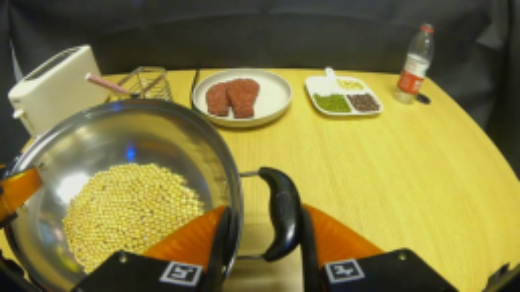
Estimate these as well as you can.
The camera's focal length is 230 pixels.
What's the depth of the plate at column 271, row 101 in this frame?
The plate at column 271, row 101 sits about 46 centimeters away.
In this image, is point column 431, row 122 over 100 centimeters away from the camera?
No
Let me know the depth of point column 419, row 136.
Estimated at 38 centimeters.
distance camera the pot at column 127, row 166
Estimated at 23 centimeters.
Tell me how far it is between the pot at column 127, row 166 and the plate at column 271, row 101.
They're about 32 centimeters apart.
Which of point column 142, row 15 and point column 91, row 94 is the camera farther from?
Farther: point column 142, row 15
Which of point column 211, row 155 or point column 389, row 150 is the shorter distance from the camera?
I'd say point column 211, row 155.
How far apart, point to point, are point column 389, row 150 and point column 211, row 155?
approx 32 centimeters
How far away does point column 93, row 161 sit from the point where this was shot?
Approximately 22 centimeters.
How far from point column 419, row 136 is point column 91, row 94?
~71 centimeters
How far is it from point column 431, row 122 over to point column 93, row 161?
It's about 64 centimeters.
